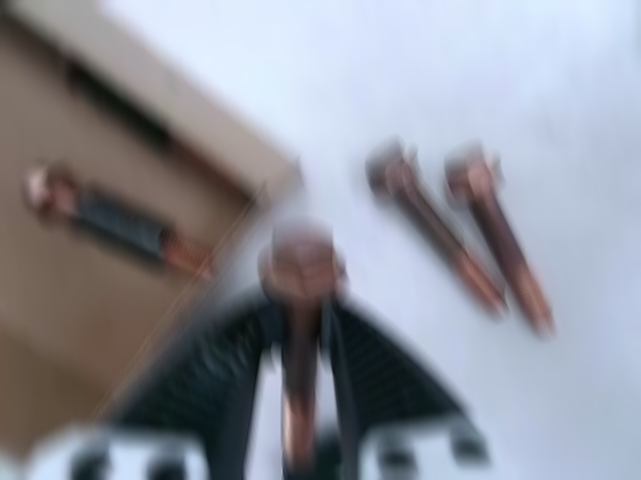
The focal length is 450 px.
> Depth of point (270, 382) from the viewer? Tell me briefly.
21.3 centimetres from the camera.
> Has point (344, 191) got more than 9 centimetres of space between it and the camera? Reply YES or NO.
YES
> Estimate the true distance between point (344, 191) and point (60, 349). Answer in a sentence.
I get 15.8 centimetres.
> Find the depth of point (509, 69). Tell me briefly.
About 16.3 centimetres from the camera.
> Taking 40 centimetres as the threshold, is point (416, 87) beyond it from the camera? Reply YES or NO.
NO
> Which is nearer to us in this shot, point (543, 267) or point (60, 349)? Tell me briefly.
point (543, 267)
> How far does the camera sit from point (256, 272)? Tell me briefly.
Somewhere near 19.8 centimetres.
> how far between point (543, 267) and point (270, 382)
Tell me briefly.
13.0 centimetres or so.
